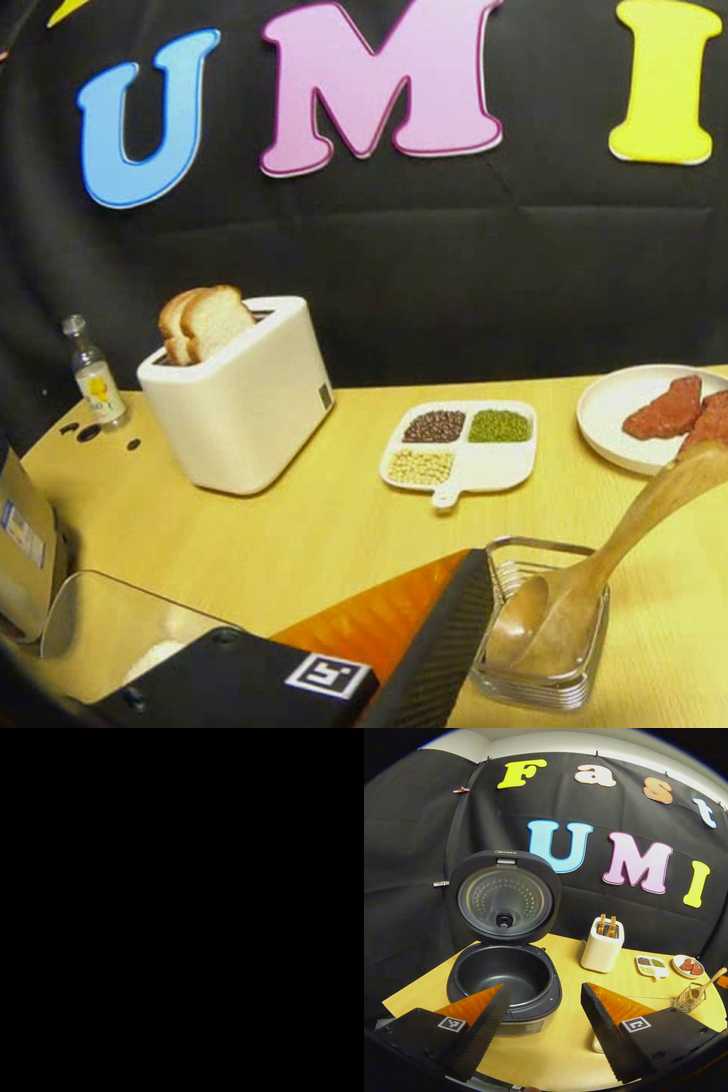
need distance the slanted spoon at pixel <625, 541> to the holder at pixel <569, 694>
Measure in centimeters. Number only.
10.4
need distance the point at <259, 445> to the point at <491, 324>
Measure in centimeters. Number only.
39.3
need distance the point at <389, 392> to the point at <363, 326>
Measure in centimeters. Number only.
13.2
need distance the point at <477, 521> to the point at <621, 564>
Measure in centimeters. Number only.
13.3
Does the gap between the lens and the point at <621, 564> exceed 20 centimeters? True or false?
True.
What distance is the slanted spoon at pixel <625, 541> from the camera at in centimeters? Number only.
19.1
In this picture, how far from the camera is the holder at pixel <569, 694> in centimeters? Number only.
18.5
Report the depth value at the point at <363, 326>. Measure in centimeters. Number only.
74.4
